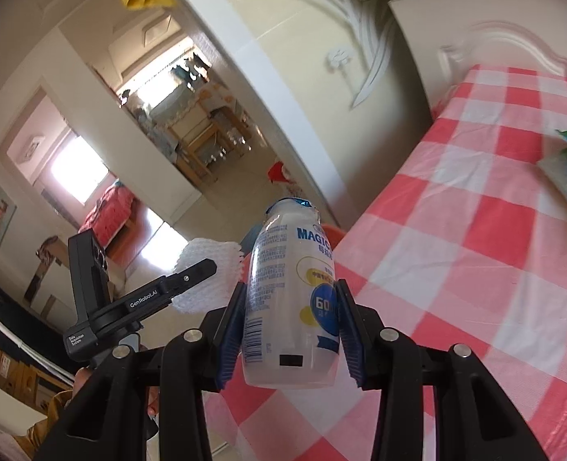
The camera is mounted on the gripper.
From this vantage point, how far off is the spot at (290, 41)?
About 340 mm.
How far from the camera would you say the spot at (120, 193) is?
About 3355 mm.
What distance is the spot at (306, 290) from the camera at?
About 98 mm.
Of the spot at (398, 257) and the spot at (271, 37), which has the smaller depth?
The closer one is the spot at (398, 257).
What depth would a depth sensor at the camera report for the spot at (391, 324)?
Looks like 156 mm.
